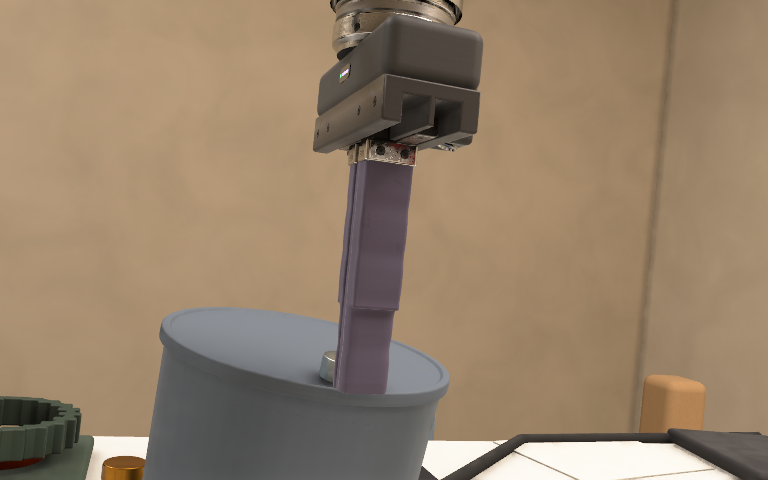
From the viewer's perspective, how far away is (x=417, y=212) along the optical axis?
10.654 feet

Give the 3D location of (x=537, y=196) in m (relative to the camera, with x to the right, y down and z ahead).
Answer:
(0.760, -0.215, 3.450)

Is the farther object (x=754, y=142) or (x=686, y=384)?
(x=754, y=142)

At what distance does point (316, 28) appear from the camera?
10.105 feet

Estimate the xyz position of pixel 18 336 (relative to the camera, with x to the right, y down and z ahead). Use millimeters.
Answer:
(-1427, 377, 2720)

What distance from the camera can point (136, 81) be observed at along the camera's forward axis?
9.330 feet

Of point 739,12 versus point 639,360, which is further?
point 639,360

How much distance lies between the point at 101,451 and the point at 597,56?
3.308m

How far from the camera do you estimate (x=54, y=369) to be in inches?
108.79

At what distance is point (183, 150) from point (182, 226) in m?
0.317

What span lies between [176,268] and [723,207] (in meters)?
2.476

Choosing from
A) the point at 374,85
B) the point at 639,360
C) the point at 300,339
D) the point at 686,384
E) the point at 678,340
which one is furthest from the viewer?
the point at 639,360

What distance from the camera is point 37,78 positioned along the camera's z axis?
107.36 inches

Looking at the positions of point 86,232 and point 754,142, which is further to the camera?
point 754,142

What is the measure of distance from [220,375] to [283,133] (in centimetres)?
271.5

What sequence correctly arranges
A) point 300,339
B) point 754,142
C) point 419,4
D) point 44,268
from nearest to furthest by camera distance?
point 419,4 < point 300,339 < point 44,268 < point 754,142

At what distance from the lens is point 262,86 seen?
3008 millimetres

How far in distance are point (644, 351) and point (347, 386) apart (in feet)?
11.788

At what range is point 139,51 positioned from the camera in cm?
284.6

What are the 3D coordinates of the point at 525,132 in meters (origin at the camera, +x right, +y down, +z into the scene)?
(0.695, -0.528, 3.423)

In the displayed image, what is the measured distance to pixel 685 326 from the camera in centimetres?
337.8

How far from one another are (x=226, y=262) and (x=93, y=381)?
708 mm

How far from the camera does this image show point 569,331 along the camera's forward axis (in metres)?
3.522
